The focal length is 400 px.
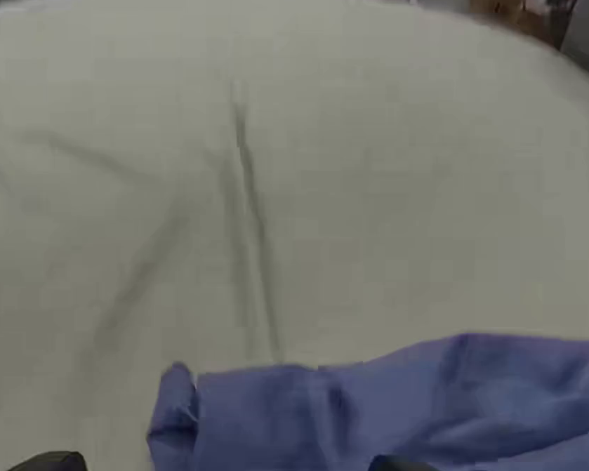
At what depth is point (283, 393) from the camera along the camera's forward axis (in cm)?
21.0

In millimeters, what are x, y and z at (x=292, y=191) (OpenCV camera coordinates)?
(-1, -39, 356)

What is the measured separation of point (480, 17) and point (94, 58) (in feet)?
16.964

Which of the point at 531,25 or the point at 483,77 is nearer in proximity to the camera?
the point at 483,77

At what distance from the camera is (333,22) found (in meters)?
0.783

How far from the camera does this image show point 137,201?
32.0 cm

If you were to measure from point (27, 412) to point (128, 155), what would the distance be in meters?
0.257

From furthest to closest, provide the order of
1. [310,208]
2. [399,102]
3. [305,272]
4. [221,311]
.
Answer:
[399,102]
[310,208]
[305,272]
[221,311]

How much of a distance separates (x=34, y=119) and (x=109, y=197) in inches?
7.90

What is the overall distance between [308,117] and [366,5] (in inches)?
28.84

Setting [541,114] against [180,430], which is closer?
[180,430]

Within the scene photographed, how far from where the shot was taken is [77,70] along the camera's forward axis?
1.638ft

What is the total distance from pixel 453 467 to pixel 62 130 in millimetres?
470

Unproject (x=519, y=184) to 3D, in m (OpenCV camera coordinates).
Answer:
(0.272, -0.067, 0.439)

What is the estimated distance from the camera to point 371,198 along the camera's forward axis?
1.200ft

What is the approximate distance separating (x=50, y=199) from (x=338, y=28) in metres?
0.659

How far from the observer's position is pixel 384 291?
291mm

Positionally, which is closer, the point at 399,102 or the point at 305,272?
the point at 305,272

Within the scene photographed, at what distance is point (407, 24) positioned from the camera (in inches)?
34.65

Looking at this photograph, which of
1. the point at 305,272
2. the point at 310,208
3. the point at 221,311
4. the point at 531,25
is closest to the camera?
the point at 221,311

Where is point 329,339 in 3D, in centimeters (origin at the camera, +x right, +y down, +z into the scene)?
(2.4, 6.7, 25.5)

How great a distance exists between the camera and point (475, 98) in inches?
23.82

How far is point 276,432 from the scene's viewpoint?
19.3 centimetres
